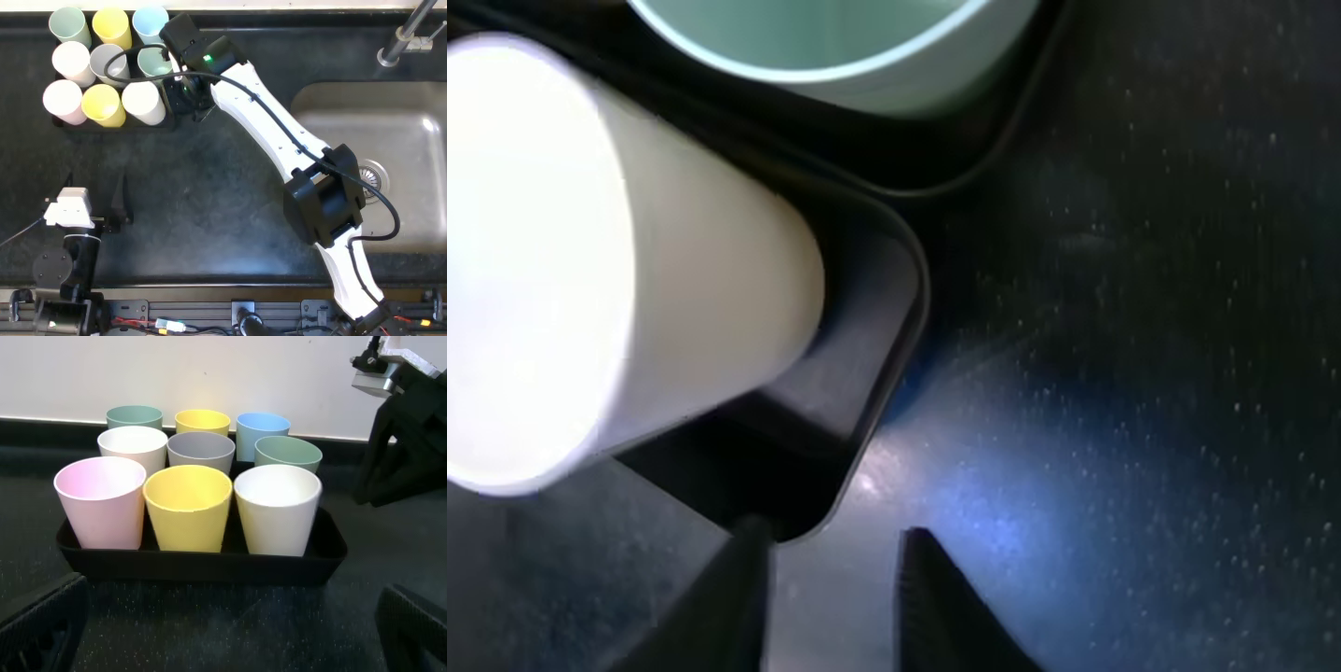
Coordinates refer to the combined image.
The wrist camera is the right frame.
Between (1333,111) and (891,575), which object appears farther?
(891,575)

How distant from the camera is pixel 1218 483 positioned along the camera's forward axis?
172 mm

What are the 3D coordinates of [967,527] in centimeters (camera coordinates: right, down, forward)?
(2.2, 5.8, 18.7)

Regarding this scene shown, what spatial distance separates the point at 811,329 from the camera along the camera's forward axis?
0.177 meters

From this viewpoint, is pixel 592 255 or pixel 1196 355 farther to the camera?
pixel 1196 355

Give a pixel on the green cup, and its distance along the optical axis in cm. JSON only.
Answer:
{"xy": [820, 38], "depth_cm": 17.0}

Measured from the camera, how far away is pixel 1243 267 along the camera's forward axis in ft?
0.538

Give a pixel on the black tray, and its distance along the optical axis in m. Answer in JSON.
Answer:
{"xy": [865, 374], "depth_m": 0.185}

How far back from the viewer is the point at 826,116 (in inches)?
6.92

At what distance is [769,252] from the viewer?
0.463ft

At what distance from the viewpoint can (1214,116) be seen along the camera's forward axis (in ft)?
0.528

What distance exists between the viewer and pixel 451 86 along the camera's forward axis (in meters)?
0.090

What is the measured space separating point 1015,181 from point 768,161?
70mm

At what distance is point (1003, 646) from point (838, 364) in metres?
0.127

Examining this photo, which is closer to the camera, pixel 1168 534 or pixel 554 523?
pixel 1168 534

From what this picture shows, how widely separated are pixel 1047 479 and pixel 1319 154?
4.15 inches

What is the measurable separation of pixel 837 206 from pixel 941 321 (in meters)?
0.046

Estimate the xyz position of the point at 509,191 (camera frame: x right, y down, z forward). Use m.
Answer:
(-0.061, -0.023, 0.091)

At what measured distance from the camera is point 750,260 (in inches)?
5.10
